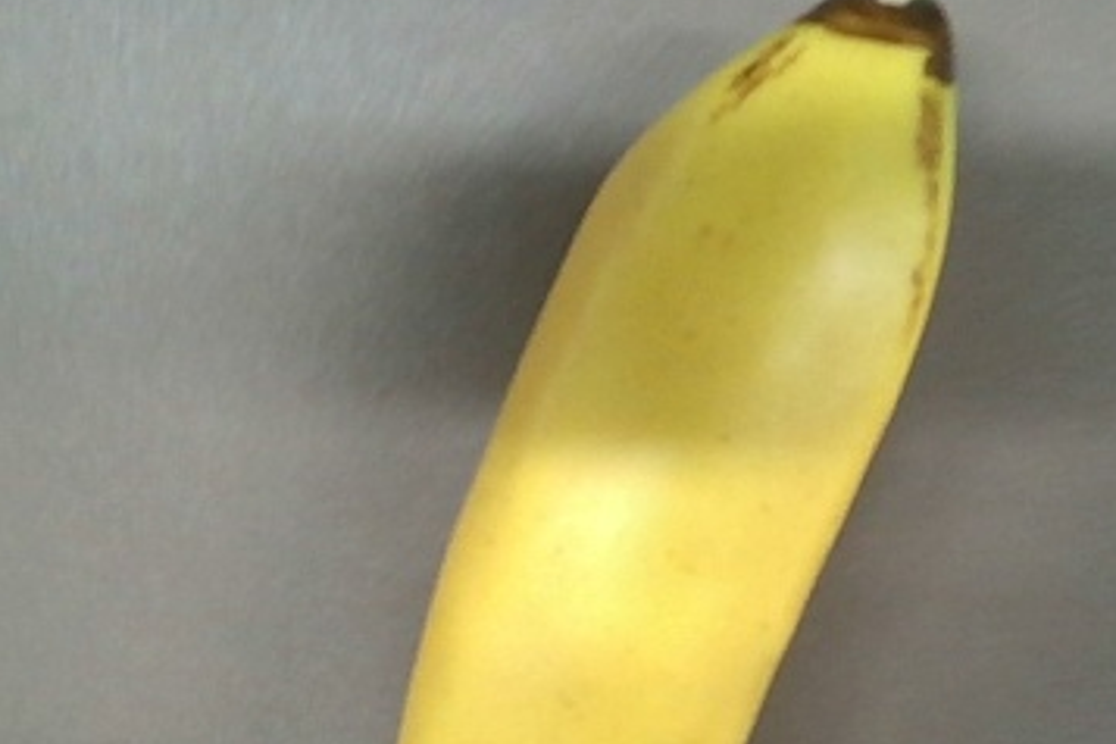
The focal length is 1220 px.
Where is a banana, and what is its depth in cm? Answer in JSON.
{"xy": [717, 357], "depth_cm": 11.2}
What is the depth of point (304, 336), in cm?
15.2
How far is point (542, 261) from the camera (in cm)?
14.9
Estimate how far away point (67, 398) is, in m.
0.155
